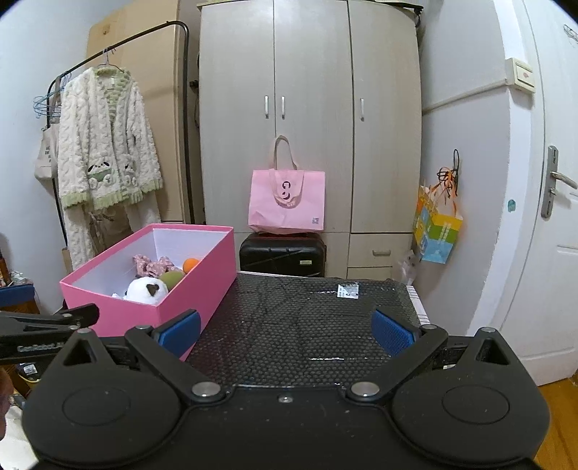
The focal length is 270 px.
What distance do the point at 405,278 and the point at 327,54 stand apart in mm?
1118

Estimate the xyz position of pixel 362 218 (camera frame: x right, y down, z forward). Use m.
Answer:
(0.375, -0.152, 1.253)

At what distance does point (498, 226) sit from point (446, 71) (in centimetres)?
70.6

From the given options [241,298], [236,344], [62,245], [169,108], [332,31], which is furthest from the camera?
[62,245]

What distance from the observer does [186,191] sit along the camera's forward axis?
136.8 cm

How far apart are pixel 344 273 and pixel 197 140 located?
1.100 metres

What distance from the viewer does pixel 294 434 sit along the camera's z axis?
0.145 ft

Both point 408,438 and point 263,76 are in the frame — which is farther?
point 263,76

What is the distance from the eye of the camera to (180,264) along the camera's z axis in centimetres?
57.5

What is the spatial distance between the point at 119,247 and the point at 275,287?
0.317m

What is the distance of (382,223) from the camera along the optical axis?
4.135 ft

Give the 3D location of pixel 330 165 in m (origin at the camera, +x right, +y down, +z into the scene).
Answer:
(0.205, -0.384, 1.159)

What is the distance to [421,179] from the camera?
118.9cm

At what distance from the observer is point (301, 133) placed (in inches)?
43.61

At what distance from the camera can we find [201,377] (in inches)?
2.43

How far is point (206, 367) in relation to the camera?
0.329m

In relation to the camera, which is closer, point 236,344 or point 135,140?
point 236,344
